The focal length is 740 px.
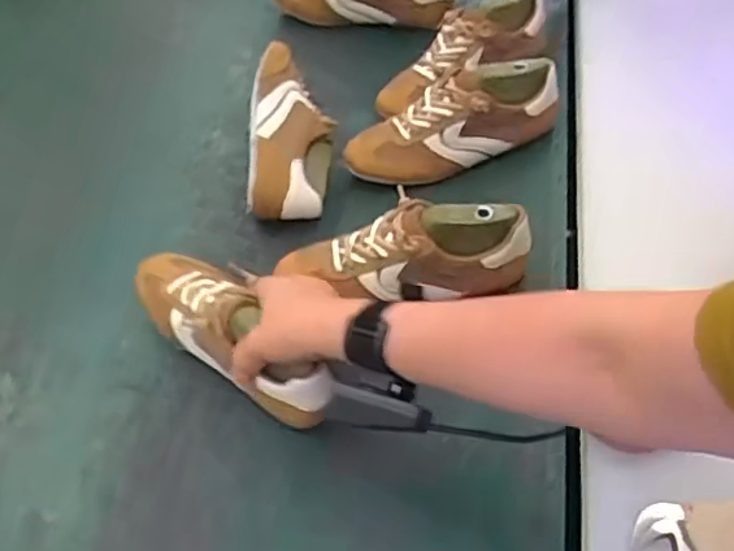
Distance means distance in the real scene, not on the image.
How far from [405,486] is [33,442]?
333 millimetres

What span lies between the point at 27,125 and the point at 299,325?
2.223 feet

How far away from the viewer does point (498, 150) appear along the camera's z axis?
2.687ft

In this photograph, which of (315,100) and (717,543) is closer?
(717,543)

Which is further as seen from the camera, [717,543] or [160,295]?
[160,295]

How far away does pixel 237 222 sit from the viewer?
80.6 cm

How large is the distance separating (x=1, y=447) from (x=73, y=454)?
66 millimetres

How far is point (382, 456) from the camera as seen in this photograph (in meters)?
0.621

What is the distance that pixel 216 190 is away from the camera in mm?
833

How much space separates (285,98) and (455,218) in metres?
0.264

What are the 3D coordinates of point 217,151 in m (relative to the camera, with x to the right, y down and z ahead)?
(-0.174, -0.143, 0.871)

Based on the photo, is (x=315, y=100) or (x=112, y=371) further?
(x=315, y=100)

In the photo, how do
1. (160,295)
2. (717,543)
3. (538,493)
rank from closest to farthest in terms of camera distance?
(717,543), (538,493), (160,295)

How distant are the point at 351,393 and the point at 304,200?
11.22 inches

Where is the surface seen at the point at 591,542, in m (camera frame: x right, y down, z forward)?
(0.158, 0.188, 0.516)

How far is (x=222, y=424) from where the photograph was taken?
2.059 ft

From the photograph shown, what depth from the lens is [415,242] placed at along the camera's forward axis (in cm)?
66.1

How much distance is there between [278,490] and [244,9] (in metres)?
0.696

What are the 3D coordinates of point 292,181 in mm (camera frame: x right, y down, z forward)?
(-75, -93, 750)

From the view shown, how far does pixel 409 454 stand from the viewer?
24.42 inches

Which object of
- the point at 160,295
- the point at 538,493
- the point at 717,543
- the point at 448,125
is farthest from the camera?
the point at 448,125

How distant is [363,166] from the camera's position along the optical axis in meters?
0.812

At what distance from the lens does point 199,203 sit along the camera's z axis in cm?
83.5
